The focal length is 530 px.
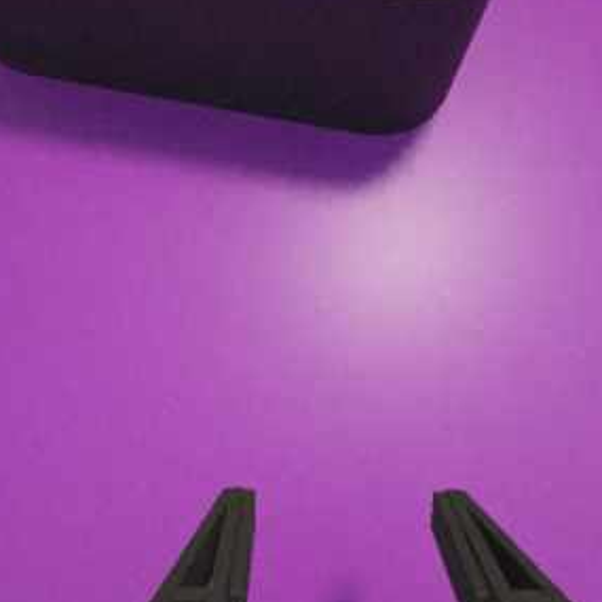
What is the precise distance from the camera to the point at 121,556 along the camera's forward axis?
0.151m

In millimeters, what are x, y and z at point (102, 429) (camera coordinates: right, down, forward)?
(-60, 39, 161)

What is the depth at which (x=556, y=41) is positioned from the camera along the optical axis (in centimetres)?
20.6

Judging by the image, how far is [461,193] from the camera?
0.612 feet

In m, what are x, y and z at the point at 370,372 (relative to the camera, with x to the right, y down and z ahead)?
(0.021, 0.023, 0.168)

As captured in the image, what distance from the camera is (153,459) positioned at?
6.25 inches

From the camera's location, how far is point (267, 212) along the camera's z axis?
182 mm

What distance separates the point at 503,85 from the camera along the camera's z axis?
20.0cm

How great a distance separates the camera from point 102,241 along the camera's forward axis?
0.178m

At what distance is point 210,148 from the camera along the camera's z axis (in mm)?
189

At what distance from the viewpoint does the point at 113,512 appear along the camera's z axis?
154 mm
